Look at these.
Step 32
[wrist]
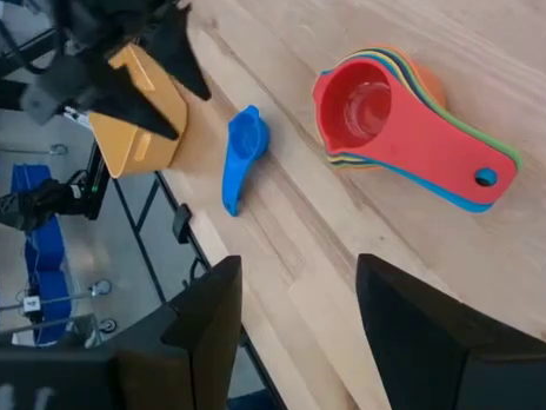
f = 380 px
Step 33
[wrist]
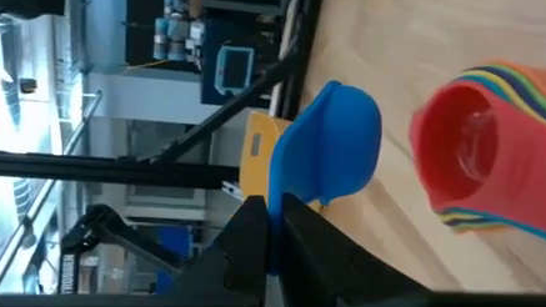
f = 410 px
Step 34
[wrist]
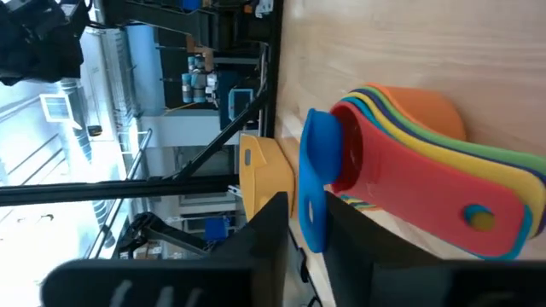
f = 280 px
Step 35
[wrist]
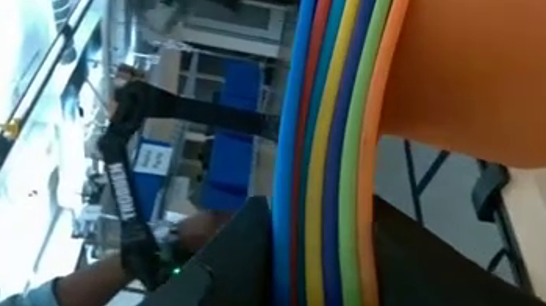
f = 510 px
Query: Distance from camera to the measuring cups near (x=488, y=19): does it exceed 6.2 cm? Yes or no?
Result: yes
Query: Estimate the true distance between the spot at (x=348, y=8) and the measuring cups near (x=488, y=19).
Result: approximately 3.1 cm
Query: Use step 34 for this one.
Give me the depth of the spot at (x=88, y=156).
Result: approximately 397.8 cm
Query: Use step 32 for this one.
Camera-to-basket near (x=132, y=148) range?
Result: approximately 48.7 cm
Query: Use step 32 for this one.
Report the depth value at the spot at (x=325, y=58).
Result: approximately 35.0 cm
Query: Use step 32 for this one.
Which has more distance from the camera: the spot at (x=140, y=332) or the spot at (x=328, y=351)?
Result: the spot at (x=328, y=351)
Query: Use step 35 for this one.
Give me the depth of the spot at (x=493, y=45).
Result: approximately 11.1 cm
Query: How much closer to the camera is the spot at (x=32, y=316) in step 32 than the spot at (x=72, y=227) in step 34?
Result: 91.6 cm
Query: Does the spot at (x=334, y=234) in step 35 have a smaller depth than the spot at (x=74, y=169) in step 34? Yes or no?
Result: yes
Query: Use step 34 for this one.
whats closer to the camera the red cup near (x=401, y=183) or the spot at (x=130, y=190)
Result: the red cup near (x=401, y=183)
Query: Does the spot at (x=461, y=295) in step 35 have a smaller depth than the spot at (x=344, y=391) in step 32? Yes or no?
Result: yes
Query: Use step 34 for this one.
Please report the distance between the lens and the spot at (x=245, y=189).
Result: approximately 63.9 cm
